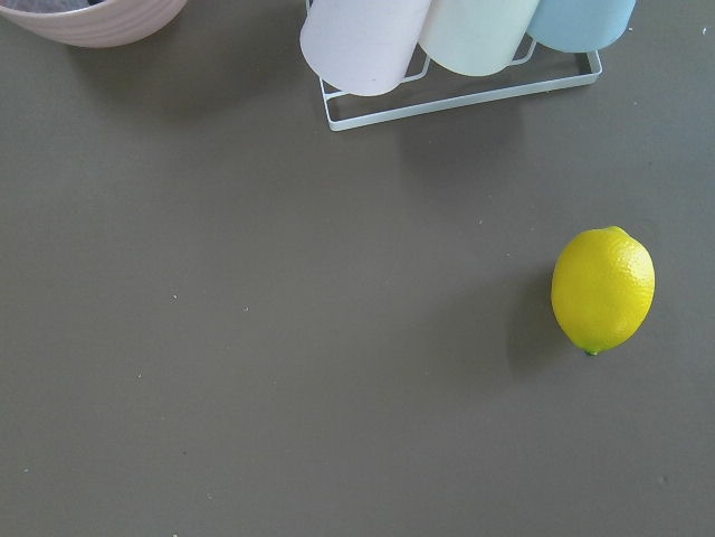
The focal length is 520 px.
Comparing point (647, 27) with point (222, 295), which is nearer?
point (222, 295)

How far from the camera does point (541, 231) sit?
0.414 m

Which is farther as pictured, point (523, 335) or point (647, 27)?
point (647, 27)

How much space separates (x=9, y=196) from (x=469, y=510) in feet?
1.459

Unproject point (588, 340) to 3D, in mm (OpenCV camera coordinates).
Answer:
(158, 47, 356)

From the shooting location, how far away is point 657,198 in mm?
416

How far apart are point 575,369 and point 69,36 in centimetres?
46.0

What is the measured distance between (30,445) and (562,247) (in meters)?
0.438

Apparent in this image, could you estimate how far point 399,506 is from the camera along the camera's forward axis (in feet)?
1.240

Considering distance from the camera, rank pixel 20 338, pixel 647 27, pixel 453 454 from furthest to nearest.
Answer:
pixel 647 27 > pixel 20 338 > pixel 453 454

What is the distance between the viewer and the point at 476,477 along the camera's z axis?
0.380 meters

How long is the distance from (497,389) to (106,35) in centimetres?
40.6

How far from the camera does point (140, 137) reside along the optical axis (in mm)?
440

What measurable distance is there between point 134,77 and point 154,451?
0.312 m

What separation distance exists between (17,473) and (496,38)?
46.0cm

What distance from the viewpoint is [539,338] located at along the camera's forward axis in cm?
39.8

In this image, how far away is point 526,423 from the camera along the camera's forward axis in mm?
386

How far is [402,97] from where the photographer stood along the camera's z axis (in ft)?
1.439

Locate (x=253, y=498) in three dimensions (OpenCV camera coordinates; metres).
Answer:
(-0.077, 0.167, 0.382)

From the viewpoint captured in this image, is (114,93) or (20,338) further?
(114,93)

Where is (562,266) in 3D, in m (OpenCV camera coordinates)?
(0.145, -0.003, 0.369)

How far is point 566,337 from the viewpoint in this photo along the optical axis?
0.397m

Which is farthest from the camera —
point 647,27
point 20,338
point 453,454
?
point 647,27
